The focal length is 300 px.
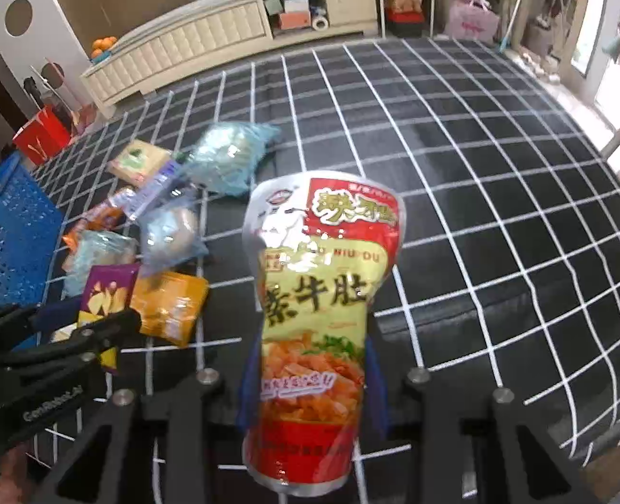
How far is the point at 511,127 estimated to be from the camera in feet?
0.844

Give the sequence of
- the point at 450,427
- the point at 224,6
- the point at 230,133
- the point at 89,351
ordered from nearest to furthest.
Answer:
the point at 450,427, the point at 89,351, the point at 230,133, the point at 224,6

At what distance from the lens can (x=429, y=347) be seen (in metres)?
0.177

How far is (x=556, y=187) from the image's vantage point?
21.2 cm

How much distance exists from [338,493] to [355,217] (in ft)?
0.549

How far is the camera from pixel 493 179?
0.753 ft

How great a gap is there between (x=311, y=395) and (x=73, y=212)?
0.427m

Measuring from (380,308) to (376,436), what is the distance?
0.088 meters

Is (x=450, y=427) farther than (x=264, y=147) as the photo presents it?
No

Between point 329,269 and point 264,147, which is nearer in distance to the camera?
point 329,269

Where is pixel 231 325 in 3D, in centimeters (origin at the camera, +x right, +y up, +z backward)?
(-5.8, -5.5, -20.9)

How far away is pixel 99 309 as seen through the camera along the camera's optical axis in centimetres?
15.6

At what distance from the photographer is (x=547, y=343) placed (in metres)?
0.156

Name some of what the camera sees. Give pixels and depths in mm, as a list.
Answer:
- white low cabinet (214, 34): 1158 mm
- orange bag (169, 307): 217 mm

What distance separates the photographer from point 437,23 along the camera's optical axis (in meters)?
1.153

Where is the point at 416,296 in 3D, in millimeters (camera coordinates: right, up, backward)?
(75, -31, -196)

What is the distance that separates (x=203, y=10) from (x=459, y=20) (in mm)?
1323

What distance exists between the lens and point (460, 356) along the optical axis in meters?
0.170
